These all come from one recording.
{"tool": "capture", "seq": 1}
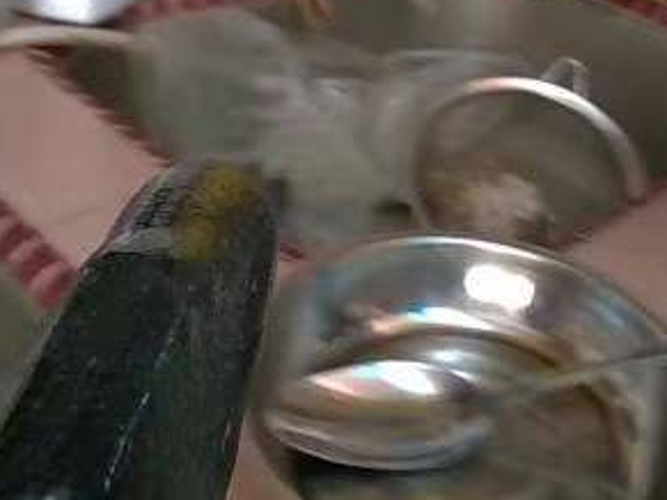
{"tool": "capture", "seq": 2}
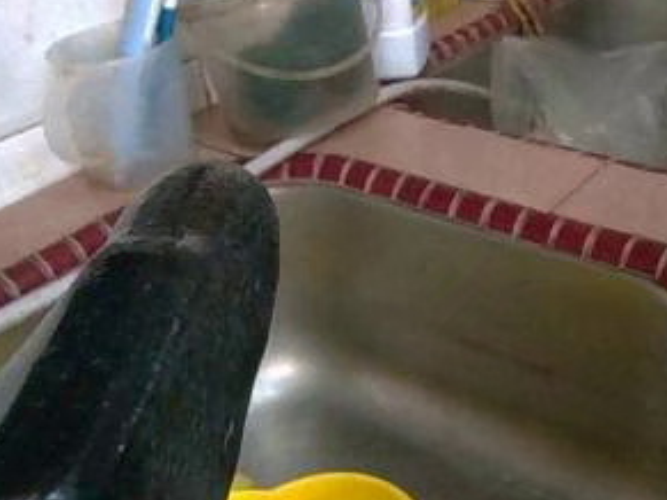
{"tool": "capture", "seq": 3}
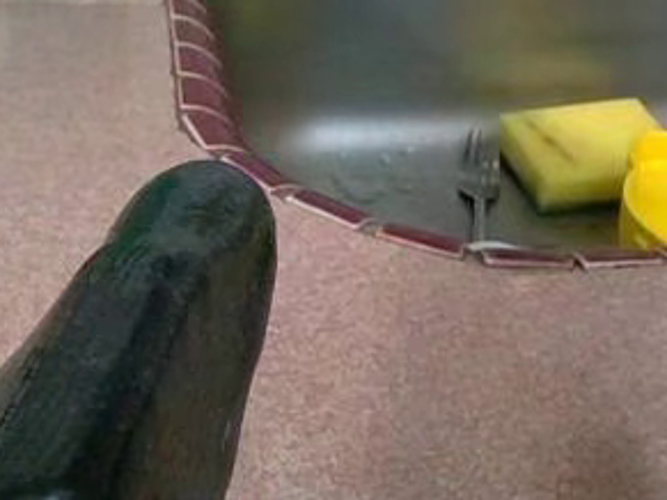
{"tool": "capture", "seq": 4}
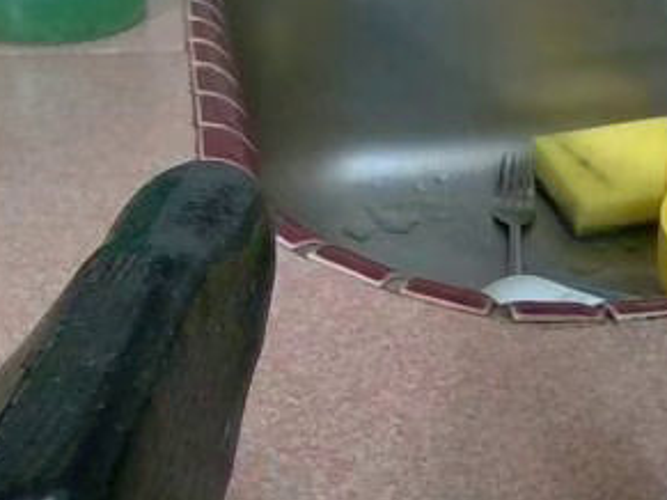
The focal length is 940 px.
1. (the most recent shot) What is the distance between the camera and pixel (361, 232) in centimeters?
48.8 cm.
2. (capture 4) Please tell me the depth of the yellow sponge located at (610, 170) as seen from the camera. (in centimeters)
49.9 cm.
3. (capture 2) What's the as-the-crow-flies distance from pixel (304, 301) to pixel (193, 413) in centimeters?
49.9 cm.
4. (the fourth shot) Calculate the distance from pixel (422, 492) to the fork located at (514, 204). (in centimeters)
38.4 cm.
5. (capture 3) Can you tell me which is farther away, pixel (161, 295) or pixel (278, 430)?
Pixel (278, 430).
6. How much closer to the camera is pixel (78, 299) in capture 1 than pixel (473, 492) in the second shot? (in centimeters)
44.4 cm.
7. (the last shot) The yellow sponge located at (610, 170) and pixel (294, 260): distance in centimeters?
35.2 cm.
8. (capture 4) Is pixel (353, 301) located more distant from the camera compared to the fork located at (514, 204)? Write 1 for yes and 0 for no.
0
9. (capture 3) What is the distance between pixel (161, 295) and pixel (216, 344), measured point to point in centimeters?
1.0 cm.
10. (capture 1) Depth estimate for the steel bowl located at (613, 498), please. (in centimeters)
27.9 cm.
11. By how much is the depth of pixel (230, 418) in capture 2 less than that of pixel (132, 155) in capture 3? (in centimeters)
12.0 cm.
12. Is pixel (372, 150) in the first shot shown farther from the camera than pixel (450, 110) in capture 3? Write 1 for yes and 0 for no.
1
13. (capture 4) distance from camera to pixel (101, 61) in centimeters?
27.5 cm.
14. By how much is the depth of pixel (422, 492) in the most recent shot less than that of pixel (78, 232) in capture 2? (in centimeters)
36.9 cm.
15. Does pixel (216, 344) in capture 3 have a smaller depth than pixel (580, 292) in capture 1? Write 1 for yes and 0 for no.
1
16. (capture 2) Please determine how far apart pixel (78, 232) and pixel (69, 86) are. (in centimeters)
7.9 cm.
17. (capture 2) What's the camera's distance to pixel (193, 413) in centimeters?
7.5 cm.
